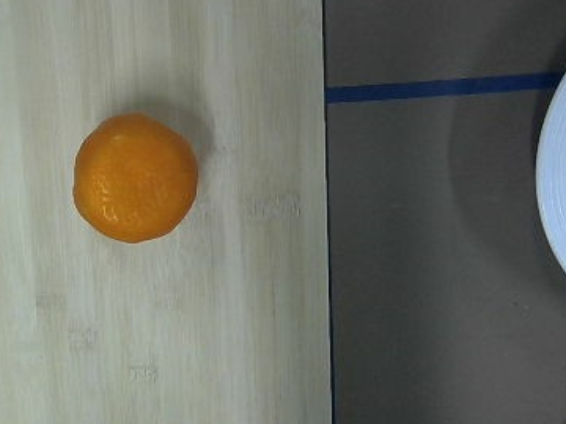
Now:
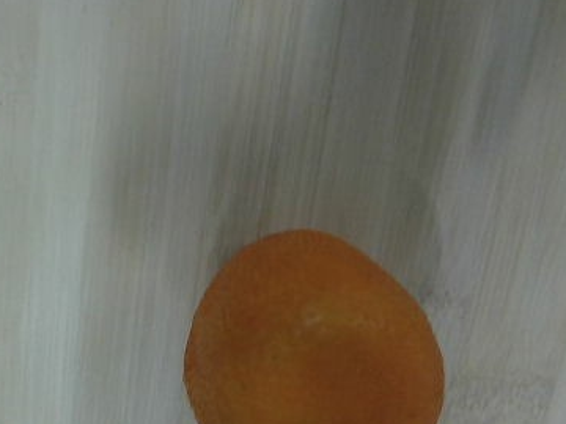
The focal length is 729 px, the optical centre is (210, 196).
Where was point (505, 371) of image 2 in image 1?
[269, 188]
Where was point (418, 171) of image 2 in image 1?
[191, 81]
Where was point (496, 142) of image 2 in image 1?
[228, 58]
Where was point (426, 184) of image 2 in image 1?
[197, 87]
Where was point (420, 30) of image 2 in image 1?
[173, 6]
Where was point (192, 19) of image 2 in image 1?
[55, 21]
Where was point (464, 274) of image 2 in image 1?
[230, 134]
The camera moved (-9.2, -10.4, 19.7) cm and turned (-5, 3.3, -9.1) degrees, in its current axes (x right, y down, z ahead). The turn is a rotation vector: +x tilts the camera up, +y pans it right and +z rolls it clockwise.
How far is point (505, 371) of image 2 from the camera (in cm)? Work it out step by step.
Same point in image 1: (269, 188)
Lens distortion: small
Without the rotation = (269, 188) rotated by (5, -3.3, 9.1) degrees = (233, 131)
Shift in x = 233 − 505 = -272 px
Pixels from centre = 233 − 210 = 23 px
Depth = (focal length × move right − pixels from centre × move ahead) ÷ shift = (729 × (-9.2) − 23 × 19.7) ÷ (-272) = (-6706.8 − 453.1) ÷ (-272) = -7159.9 ÷ (-272) = 26.3 cm
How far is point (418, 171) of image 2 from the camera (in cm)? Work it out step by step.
Same point in image 1: (191, 81)
Lens distortion: small
Without the rotation = (191, 81) rotated by (5, -3.3, 9.1) degrees = (172, 10)
Shift in x = 172 − 418 = -246 px
Pixels from centre = 172 − 210 = -38 px
Depth = (focal length × move right − pixels from centre × move ahead) ÷ shift = (729 × (-9.2) − (-38) × 19.7) ÷ (-246) = (-6706.8 − (-748.6)) ÷ (-246) = -5958.2 ÷ (-246) = 24.2 cm
